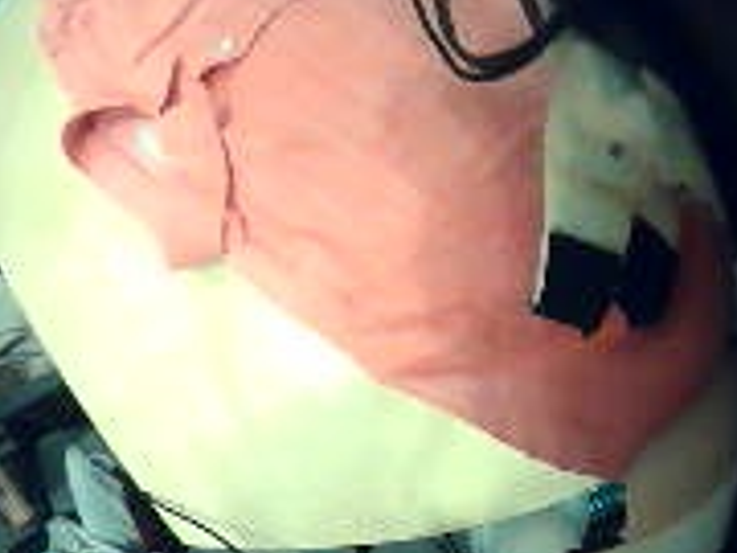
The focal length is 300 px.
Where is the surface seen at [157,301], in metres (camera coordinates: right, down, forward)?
(-0.165, 0.012, 0.209)

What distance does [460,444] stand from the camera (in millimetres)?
208

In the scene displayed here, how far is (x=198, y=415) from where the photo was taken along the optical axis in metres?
0.225

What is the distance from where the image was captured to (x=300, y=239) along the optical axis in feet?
0.602

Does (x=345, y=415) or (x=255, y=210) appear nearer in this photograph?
(x=255, y=210)

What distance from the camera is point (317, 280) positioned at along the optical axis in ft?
0.608

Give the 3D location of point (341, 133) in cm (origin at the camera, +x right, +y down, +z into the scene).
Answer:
(-0.9, -8.1, 18.0)

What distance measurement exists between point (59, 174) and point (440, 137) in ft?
1.021

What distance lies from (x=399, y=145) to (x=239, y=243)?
10.8 centimetres

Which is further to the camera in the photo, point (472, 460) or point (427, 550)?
point (427, 550)

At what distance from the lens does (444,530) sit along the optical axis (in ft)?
0.722

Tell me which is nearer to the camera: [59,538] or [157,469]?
[157,469]

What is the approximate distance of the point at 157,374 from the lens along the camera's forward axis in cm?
22.1

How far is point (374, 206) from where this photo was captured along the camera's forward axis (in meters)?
0.184

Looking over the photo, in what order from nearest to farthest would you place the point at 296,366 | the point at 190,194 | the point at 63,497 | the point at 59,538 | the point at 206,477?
the point at 190,194
the point at 296,366
the point at 206,477
the point at 59,538
the point at 63,497

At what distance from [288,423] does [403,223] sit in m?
0.163

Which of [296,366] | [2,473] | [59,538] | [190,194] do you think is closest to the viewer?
[190,194]

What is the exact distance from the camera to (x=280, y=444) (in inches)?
8.70

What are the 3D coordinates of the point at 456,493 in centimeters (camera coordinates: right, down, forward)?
(8.4, 15.2, 21.4)

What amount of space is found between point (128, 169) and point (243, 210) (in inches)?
3.76

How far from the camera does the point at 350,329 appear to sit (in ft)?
0.607

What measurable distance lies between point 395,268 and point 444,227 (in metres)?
0.035

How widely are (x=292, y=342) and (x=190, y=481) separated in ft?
0.716
